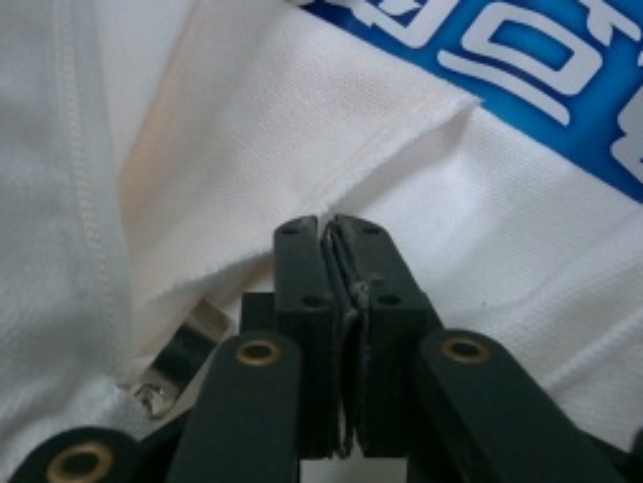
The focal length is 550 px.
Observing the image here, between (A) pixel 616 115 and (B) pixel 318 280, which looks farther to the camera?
(A) pixel 616 115

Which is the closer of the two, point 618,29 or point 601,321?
point 601,321

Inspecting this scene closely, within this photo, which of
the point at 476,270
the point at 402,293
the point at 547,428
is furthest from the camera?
the point at 476,270

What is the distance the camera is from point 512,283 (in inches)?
4.32

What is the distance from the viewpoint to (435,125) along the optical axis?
122 mm

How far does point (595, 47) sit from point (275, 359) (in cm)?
11.0

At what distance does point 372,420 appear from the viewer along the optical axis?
0.259ft

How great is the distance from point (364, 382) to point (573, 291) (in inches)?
1.49

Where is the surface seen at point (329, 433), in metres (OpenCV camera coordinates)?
(0.001, 0.027, 0.079)

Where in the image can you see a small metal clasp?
(181, 357)

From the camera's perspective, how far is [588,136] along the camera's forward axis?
0.406ft

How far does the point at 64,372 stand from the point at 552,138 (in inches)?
4.22

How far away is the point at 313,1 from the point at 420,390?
0.12 metres

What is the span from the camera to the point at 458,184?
124mm

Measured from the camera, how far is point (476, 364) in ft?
0.23

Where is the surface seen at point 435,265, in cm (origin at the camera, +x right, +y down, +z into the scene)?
(2.1, 0.4, 10.6)

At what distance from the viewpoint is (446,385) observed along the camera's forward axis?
65mm

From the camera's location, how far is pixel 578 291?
0.297ft
